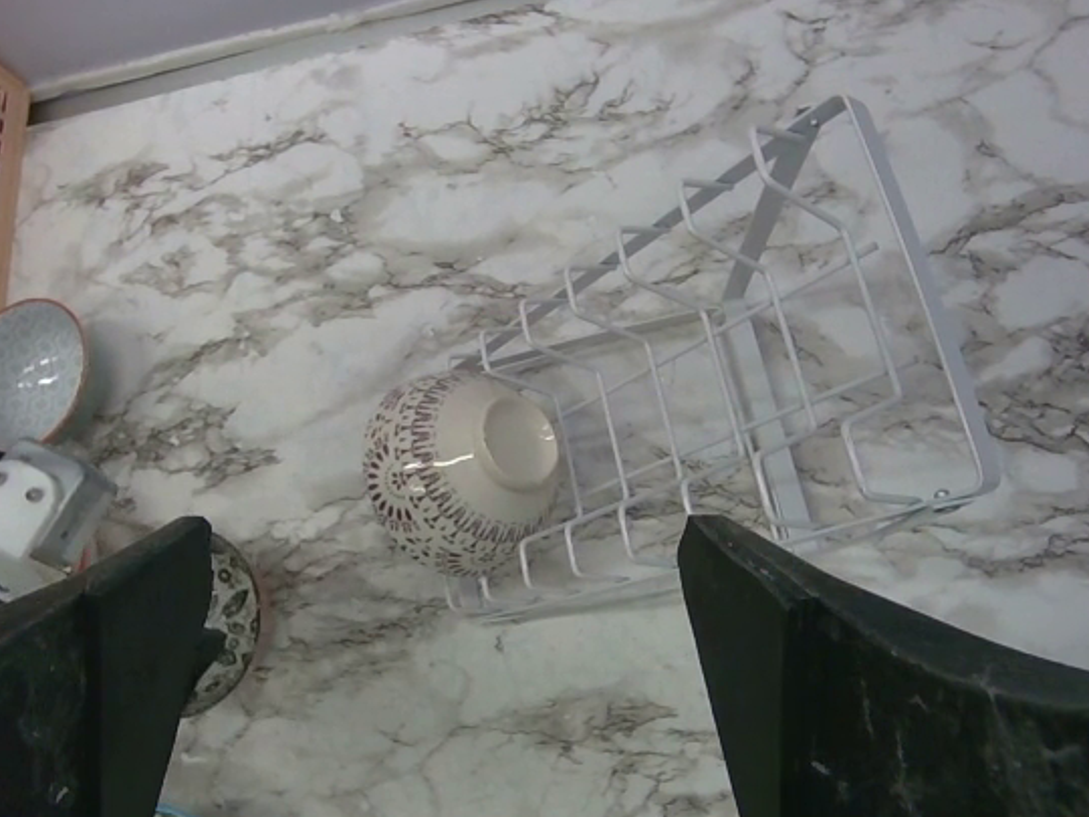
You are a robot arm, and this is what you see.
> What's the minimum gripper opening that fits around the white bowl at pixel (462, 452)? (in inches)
4.0
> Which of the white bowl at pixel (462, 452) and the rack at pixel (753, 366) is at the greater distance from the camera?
rack
